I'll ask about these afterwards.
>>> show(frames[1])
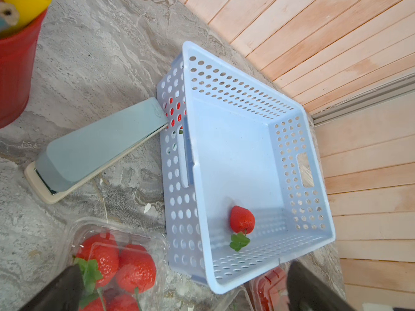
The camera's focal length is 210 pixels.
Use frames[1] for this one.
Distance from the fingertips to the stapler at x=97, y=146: 11.7 centimetres.
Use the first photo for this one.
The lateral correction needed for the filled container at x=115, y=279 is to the left.
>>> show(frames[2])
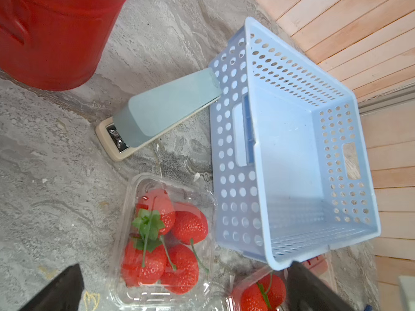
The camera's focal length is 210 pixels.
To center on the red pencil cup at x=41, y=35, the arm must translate left.
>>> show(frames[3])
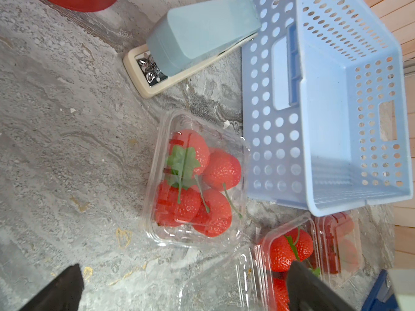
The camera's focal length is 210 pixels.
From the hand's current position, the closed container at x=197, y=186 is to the right.
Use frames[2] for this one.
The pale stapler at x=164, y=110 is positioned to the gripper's left.
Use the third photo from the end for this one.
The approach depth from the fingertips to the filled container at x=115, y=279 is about 5.4 centimetres.
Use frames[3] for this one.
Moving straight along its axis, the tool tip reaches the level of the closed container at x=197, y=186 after 7.8 centimetres.
